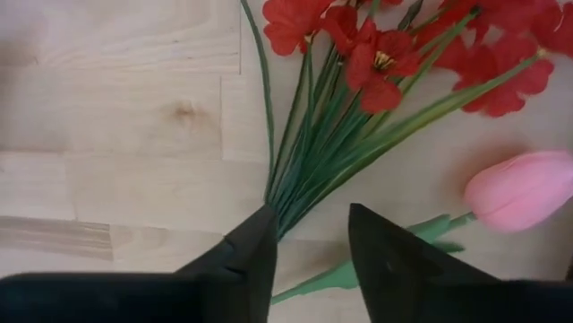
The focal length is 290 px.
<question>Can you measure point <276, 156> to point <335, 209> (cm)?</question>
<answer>4.7 cm</answer>
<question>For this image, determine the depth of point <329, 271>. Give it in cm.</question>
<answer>17.8 cm</answer>
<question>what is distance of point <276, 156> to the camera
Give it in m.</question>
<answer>0.163 m</answer>
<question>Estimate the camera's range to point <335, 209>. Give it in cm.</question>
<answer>17.1 cm</answer>
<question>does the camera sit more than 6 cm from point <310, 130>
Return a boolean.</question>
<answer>true</answer>
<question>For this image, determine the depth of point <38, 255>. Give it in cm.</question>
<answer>19.6 cm</answer>
